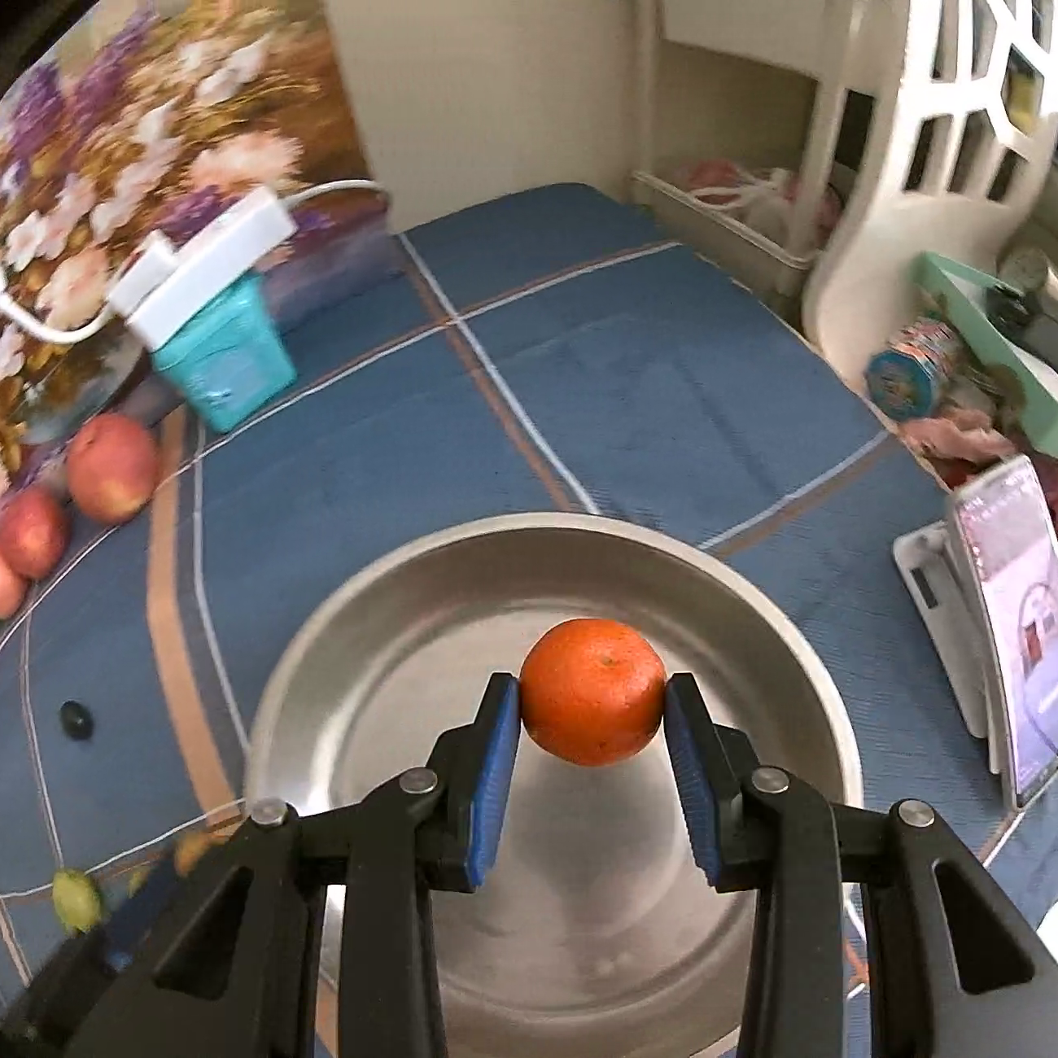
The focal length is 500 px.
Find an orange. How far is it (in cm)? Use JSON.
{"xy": [594, 690], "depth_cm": 11.6}
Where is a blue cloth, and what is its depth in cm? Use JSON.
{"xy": [631, 359], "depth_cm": 27.7}
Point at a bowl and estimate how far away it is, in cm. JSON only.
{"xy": [395, 619], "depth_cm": 19.7}
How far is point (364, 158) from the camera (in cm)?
24.1
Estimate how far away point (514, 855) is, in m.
0.173
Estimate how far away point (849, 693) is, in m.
0.195
